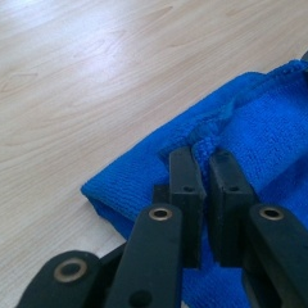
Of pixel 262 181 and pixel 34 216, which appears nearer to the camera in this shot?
pixel 262 181

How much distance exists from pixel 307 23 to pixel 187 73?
0.173m

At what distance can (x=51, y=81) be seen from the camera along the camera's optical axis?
237 millimetres

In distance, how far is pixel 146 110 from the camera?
0.727ft

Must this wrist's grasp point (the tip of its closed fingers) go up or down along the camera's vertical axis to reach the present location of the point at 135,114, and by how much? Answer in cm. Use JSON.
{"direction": "up", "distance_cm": 3.8}

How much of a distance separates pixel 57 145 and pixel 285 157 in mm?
149

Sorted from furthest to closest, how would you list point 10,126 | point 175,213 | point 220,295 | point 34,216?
point 10,126 > point 34,216 > point 220,295 > point 175,213

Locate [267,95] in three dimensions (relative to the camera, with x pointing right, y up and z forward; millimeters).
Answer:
(56, 29, 133)

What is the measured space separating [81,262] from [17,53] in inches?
9.91

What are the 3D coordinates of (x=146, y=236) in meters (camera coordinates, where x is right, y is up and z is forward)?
(-0.002, -0.019, 0.063)

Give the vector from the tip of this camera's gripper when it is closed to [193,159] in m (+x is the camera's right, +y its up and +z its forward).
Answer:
(-0.003, 0.005, -0.017)

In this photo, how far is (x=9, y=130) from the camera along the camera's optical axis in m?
0.207

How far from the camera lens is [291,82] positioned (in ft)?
0.454

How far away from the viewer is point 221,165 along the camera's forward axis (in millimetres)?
89

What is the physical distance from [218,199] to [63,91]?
0.618 ft

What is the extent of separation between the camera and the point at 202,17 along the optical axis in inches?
11.94

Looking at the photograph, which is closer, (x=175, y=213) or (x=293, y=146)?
(x=175, y=213)

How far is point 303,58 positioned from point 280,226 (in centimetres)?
12.1

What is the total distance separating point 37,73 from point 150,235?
0.728ft

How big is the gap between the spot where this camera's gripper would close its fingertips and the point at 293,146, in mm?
51

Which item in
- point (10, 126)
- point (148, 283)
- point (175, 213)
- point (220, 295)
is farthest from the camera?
point (10, 126)

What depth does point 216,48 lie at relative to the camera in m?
0.272

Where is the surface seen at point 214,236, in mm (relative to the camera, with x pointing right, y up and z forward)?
(18, -25, 82)

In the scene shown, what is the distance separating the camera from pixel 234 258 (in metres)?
0.077

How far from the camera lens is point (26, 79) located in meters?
0.239

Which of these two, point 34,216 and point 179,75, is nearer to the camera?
point 34,216

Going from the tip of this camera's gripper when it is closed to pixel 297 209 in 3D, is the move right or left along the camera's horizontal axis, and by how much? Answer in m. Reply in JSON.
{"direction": "right", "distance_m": 0.075}
